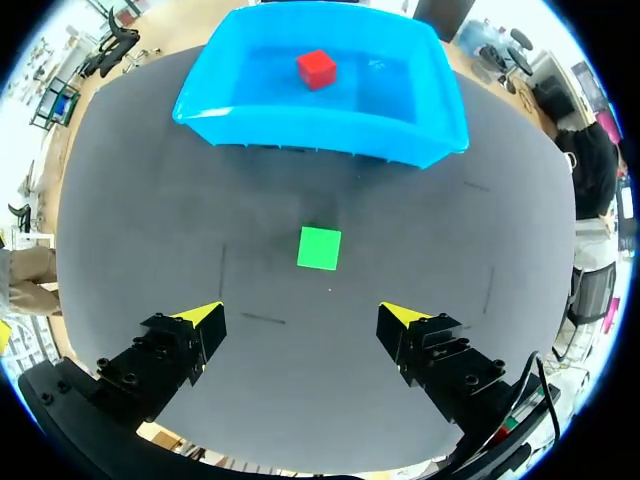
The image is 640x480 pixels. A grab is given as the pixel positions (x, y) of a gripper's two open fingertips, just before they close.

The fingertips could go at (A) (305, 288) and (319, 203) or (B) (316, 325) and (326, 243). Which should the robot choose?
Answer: A

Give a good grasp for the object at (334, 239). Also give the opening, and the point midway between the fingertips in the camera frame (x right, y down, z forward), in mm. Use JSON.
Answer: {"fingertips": [[288, 242], [348, 251]], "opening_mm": 51, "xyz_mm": [9, 12, 178]}

